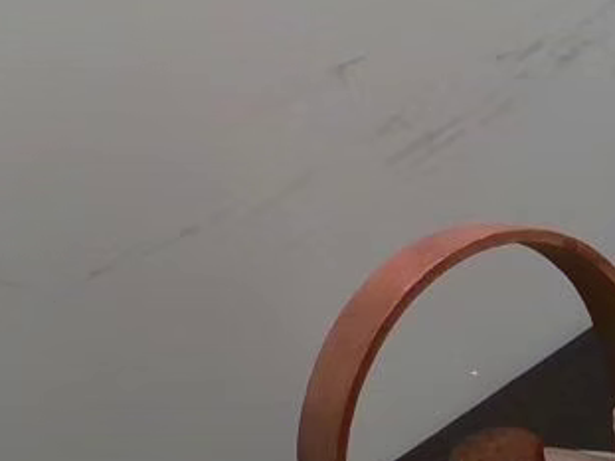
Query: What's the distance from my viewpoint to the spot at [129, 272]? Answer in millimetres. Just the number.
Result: 401
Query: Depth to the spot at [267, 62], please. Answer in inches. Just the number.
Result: 16
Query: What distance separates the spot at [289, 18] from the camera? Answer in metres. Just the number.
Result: 0.41
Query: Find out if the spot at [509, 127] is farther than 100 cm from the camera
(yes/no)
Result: No.
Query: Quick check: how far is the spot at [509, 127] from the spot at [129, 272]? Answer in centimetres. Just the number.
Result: 24
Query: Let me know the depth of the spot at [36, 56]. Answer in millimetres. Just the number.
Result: 367
